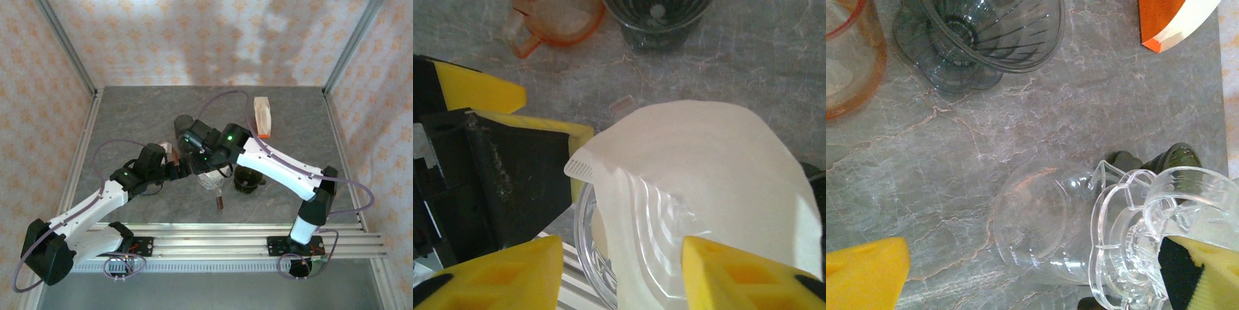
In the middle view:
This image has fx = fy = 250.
Sideways distance, fingertips to the orange cup located at 558,16? I need it in centimeters. 7.7 cm left
Is the separation between the smoked dripper located at 658,19 and the tool tip below 40 cm? Write 1 for yes and 0 for no. 1
by how far is the orange cup located at 558,16 above or below the gripper axis in the wrist cam image
I need it in centimeters. 8.8 cm up
Determine the axial distance between the fingertips and the orange cup located at 558,16. I need it in centimeters. 27.3 cm
